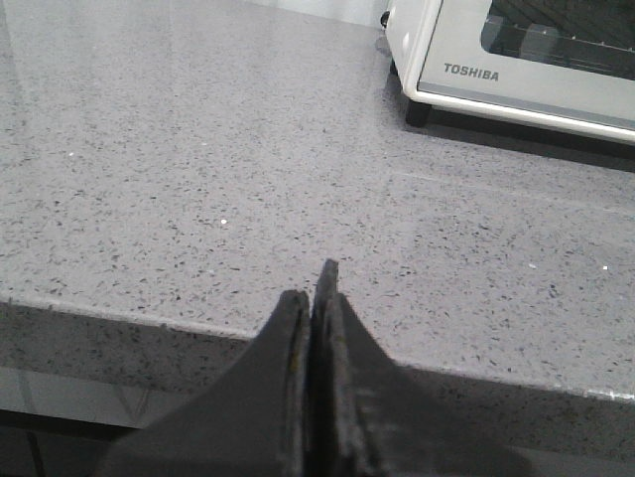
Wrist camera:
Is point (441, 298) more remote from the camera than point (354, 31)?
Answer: no
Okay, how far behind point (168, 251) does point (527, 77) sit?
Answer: roughly 5.6 inches
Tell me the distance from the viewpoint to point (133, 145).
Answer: roughly 11.3 inches
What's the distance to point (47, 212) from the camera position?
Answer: roughly 8.7 inches
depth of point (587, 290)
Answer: roughly 9.5 inches
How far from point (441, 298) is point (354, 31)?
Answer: roughly 21.3 inches
